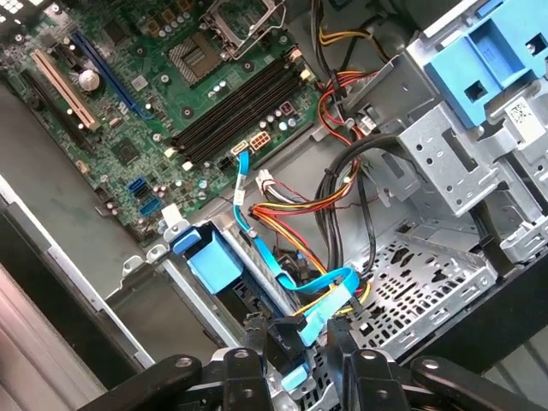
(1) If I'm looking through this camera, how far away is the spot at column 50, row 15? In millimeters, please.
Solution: 327 millimeters
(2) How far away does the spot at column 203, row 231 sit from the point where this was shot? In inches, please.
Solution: 8.1 inches
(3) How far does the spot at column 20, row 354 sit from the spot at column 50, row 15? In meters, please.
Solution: 0.352 meters
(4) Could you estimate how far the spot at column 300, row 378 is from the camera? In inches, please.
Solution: 7.9 inches
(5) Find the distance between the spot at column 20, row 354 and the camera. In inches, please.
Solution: 14.2 inches
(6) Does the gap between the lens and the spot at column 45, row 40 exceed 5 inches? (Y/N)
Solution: Y
